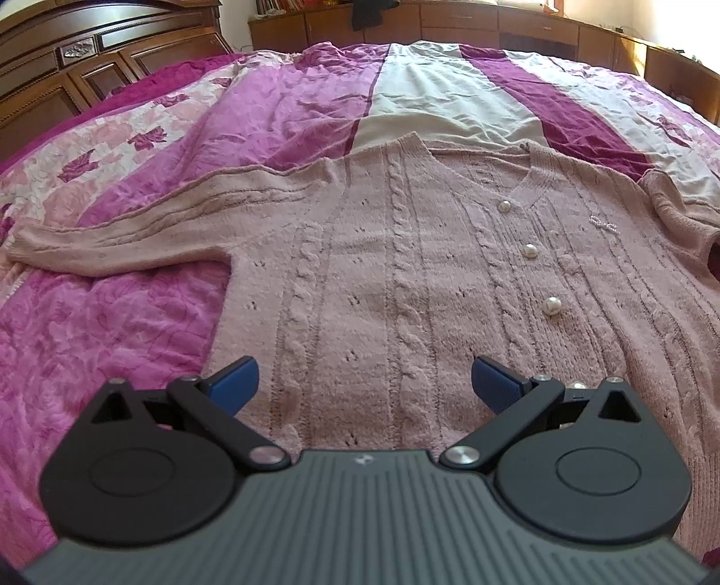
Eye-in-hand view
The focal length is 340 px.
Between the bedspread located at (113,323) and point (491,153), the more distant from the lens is point (491,153).
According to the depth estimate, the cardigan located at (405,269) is 247 millimetres from the camera.
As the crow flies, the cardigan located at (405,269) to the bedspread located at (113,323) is 251 millimetres.
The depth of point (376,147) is 397 millimetres.
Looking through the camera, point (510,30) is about 1650 millimetres away.
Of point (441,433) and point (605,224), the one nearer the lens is point (441,433).
